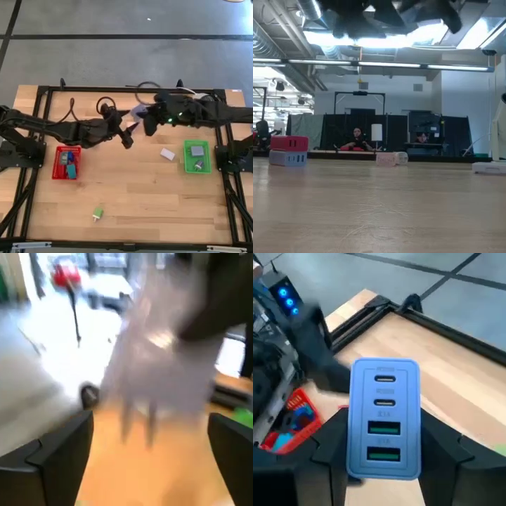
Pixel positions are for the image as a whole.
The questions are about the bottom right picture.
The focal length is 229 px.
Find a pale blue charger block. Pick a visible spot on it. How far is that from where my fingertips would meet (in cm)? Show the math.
Where the fingertips would meet: pixel (381, 417), depth: about 10.9 cm
Pale blue charger block: pixel (384, 419), depth: about 8.5 cm
Forward = object depth - fingertip depth = 8.5 - 10.9 = -2.4 cm
Right of the fingertips: about -0.1 cm
Down from the fingertips: about -0.3 cm
Straight-line distance = sqrt(forward^2 + right^2 + down^2) = sqrt((-2.4)^2 + (-0.1)^2 + (-0.3)^2) = 2.4 cm
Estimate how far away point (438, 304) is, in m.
1.91
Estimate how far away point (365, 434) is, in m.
0.08
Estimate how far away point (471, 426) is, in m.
0.39
